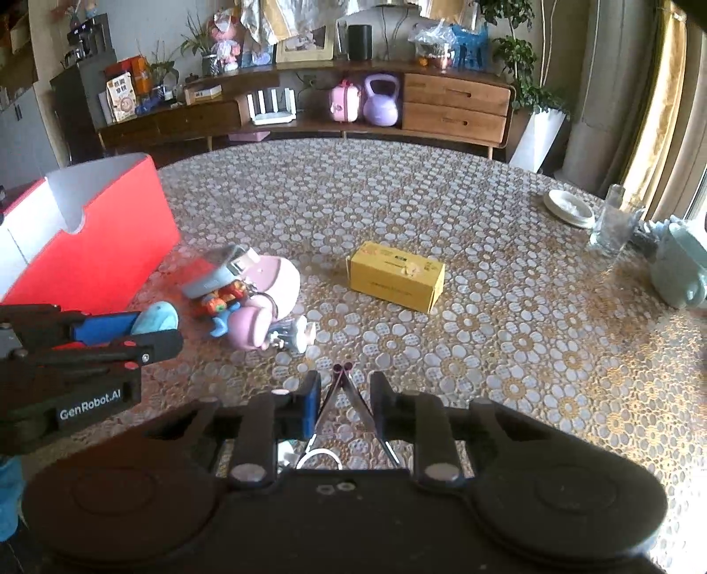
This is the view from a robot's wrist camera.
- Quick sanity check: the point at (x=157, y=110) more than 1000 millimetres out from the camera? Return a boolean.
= True
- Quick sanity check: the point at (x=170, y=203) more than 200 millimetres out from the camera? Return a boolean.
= True
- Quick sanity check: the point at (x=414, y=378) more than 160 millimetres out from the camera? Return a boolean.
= True
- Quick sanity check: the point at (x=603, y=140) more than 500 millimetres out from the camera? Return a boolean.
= True
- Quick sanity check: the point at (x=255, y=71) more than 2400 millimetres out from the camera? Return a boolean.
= False
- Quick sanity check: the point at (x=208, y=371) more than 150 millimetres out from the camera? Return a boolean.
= True
